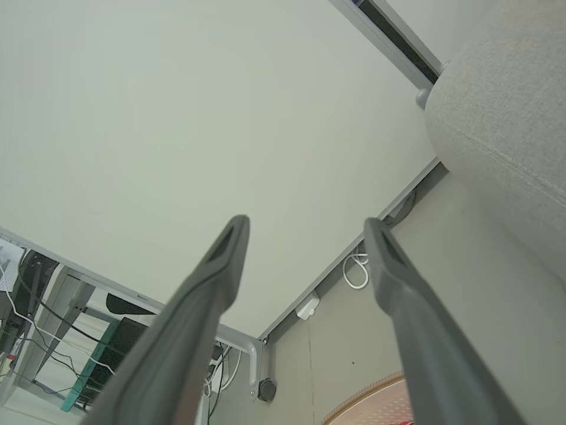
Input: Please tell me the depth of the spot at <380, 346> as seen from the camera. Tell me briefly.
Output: Depth: 67.1cm.
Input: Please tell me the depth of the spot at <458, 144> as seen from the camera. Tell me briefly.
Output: Depth: 32.4cm.
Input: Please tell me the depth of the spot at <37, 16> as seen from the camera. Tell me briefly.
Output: Depth: 58.1cm.
